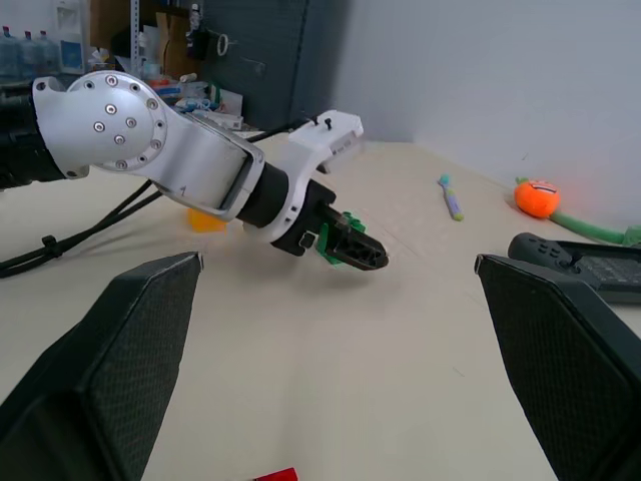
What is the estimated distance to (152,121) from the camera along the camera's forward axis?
230mm

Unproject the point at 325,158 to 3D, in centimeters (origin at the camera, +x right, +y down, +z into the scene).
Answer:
(0.7, -6.1, 30.5)

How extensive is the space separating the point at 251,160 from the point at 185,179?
0.045 m

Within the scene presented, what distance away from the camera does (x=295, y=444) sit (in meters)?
0.205

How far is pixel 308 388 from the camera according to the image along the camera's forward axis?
9.44 inches

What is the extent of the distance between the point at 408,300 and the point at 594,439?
0.292 m

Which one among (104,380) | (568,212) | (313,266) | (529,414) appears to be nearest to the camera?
(104,380)

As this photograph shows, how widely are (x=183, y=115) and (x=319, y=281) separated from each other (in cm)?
17.6

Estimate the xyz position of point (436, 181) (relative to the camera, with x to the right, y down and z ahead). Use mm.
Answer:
(218, -103, 724)

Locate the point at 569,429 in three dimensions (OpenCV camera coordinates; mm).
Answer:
(42, 32, 66)

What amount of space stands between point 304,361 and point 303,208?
0.378 feet

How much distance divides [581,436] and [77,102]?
25.5cm

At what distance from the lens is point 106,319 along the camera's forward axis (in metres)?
0.064

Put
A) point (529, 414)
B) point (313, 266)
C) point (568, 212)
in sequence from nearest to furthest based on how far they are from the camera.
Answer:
point (529, 414)
point (313, 266)
point (568, 212)

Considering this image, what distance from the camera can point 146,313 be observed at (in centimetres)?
7.0

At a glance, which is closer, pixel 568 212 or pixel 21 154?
pixel 21 154

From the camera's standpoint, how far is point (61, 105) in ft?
0.708

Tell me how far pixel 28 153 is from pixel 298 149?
174 mm

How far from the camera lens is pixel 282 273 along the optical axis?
0.348 meters

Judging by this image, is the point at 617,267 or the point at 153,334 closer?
the point at 153,334

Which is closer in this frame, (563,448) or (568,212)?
(563,448)

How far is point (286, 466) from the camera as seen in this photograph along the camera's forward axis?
7.63 inches

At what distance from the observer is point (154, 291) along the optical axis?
0.074m
